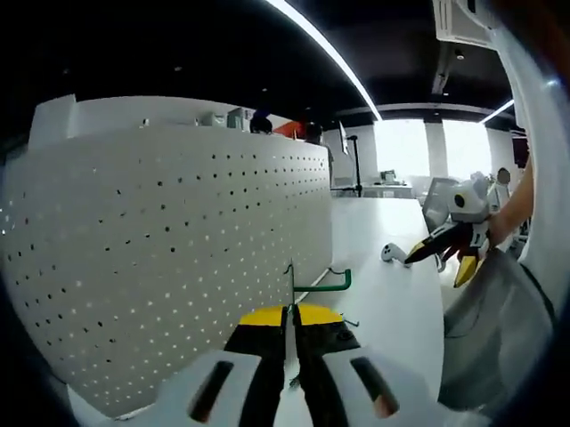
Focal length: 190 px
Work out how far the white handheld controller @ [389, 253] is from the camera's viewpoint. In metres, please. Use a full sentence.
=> The distance from the camera to the white handheld controller @ [389, 253] is 0.55 m.
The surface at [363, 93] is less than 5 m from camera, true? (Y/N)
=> Y.
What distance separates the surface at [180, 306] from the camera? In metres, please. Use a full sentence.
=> Along the camera's viewing axis, the surface at [180, 306] is 0.19 m out.
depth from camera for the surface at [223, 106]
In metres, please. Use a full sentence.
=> The surface at [223, 106] is at a depth of 2.76 m.
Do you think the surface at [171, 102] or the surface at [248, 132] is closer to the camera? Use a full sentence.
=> Measured from the camera, the closer of the surface at [171, 102] and the surface at [248, 132] is the surface at [248, 132].
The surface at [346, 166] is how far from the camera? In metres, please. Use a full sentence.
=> In camera coordinates, the surface at [346, 166] has a depth of 4.94 m.
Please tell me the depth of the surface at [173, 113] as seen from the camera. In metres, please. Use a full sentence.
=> The depth of the surface at [173, 113] is 2.09 m.
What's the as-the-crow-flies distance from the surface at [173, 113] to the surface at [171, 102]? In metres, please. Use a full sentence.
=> distance from the surface at [173, 113] to the surface at [171, 102] is roughly 0.19 m
